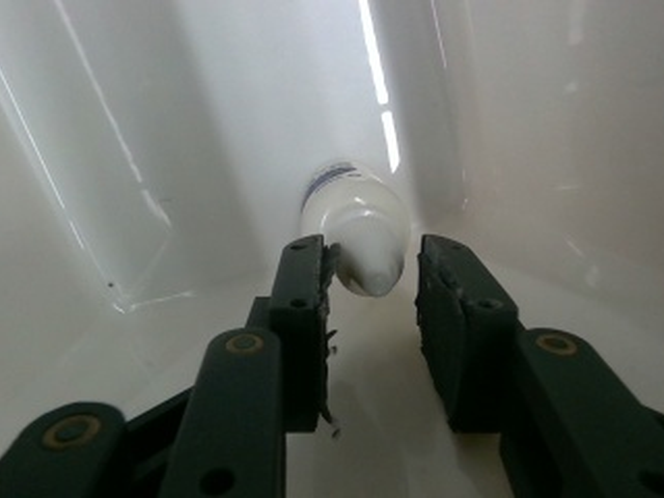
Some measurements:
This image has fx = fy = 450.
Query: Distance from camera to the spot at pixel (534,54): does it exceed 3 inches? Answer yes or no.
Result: Yes
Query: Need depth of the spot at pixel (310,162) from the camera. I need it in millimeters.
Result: 168 millimeters
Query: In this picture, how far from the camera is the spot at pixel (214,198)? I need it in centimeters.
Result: 17 centimeters
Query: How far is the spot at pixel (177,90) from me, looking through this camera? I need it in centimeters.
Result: 16 centimeters
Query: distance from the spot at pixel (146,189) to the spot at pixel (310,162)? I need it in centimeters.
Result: 6 centimeters
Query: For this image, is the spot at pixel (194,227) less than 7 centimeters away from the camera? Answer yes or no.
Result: No
